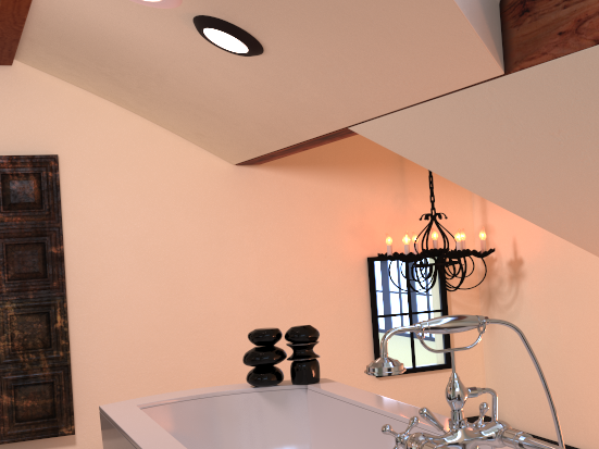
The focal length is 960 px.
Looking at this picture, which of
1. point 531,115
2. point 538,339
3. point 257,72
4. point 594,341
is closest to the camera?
point 531,115

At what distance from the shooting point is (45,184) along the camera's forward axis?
178 inches

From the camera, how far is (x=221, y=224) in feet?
15.8

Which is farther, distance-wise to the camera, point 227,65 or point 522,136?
point 227,65

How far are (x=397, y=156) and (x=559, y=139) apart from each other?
2.73 metres

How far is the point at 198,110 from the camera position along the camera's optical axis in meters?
4.14

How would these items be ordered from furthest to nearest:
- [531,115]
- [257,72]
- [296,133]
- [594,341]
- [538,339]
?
[538,339]
[594,341]
[296,133]
[257,72]
[531,115]

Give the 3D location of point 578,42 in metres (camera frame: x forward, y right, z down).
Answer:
(2.12, 0.63, -0.41)

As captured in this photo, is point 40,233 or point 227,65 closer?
point 227,65

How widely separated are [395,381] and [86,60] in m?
2.30

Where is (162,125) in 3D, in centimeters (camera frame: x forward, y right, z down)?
(472, -66, -48)

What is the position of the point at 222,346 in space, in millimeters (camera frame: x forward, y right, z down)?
(4811, -377, 600)

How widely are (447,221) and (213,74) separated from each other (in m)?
2.10

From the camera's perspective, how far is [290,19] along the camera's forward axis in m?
2.71

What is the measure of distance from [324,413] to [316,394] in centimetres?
9

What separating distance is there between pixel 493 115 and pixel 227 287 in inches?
97.1

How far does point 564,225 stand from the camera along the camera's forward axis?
8.97 feet

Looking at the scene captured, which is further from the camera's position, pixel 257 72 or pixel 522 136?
pixel 257 72

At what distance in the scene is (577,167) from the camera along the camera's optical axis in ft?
8.07

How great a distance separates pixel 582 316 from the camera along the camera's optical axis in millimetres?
4392

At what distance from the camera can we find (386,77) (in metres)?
2.81

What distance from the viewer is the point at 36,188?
4489mm

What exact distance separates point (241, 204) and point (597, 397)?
76.8 inches
